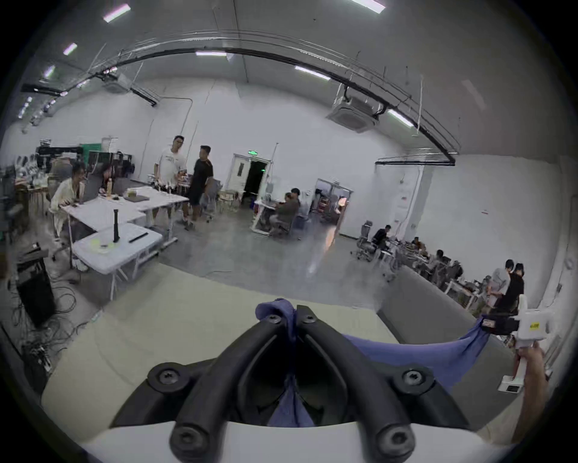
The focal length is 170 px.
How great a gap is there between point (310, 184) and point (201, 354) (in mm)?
6838

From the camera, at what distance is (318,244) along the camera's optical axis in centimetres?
510.7

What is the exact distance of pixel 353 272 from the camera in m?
3.75

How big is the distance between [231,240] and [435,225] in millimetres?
7539

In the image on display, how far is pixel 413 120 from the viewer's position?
2.65m

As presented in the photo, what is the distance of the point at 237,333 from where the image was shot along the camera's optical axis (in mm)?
819

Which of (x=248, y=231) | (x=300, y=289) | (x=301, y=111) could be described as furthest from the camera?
(x=301, y=111)

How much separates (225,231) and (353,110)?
3896 mm

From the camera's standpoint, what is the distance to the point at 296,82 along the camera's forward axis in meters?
4.71

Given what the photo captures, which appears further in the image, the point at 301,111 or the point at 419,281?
the point at 301,111

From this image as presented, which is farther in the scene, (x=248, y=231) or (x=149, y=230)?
(x=248, y=231)

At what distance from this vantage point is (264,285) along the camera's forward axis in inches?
88.68

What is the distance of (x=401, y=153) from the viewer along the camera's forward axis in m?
6.72

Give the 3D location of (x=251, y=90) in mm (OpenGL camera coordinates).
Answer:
(-1536, 5795, -5359)

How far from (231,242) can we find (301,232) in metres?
3.11

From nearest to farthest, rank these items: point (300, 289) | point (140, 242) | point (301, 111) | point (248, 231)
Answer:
point (140, 242) < point (300, 289) < point (248, 231) < point (301, 111)

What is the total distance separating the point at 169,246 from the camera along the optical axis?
2.27 meters

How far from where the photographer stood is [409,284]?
1131 mm

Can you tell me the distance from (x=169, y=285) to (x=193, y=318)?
334mm

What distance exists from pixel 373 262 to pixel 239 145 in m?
6.46

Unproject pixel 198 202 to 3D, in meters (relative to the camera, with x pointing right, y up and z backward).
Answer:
(-1.787, 0.585, -3.047)

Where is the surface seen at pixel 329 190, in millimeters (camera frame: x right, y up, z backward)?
(1733, 1776, -7082)
